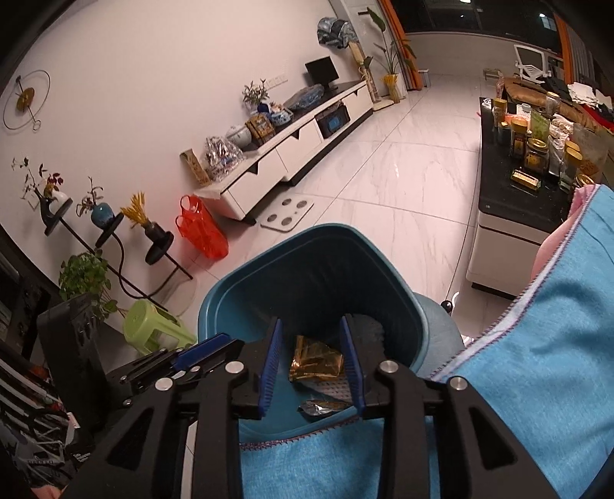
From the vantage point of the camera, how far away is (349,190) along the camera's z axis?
138.1 centimetres

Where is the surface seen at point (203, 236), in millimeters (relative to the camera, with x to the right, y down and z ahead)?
(-656, -178, 1345)

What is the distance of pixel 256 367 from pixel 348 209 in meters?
1.272

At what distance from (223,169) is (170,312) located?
993 millimetres

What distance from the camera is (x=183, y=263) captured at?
4.911 feet

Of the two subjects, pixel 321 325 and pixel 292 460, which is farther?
pixel 321 325

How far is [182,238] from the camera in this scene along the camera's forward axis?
56.51 inches

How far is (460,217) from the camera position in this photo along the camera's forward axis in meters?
0.955

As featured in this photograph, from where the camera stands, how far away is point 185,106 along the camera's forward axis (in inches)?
44.68

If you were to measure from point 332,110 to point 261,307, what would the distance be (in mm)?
1931

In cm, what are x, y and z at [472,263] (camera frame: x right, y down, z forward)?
(53.5, -0.5, 63.9)

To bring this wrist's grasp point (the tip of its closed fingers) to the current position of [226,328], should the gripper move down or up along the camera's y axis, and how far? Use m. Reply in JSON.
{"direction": "down", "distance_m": 0.034}

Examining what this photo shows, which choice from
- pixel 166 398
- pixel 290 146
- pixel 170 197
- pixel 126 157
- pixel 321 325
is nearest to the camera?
pixel 166 398

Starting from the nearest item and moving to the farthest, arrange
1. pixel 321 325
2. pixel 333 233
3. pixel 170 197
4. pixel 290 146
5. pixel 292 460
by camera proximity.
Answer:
pixel 292 460
pixel 333 233
pixel 321 325
pixel 170 197
pixel 290 146

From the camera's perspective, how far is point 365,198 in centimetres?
128.2

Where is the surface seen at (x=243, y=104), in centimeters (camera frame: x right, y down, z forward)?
(-50.7, -123.1, 144.0)

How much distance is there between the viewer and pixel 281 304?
0.986 ft

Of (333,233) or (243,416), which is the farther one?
(333,233)

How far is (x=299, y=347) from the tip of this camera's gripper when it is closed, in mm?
221

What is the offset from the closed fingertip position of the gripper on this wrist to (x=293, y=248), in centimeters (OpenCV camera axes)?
(-1.9, -5.5, 13.5)

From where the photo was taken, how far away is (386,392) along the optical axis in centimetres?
6.8

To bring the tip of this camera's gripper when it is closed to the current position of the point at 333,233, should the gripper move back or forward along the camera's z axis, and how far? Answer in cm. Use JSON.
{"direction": "forward", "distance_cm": 11.9}

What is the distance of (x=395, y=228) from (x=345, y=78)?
2.231 m

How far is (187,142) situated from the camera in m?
1.253

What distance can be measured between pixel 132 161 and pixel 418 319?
158.4 centimetres

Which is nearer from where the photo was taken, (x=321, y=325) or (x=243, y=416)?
(x=243, y=416)

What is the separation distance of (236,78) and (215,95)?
0.785 ft
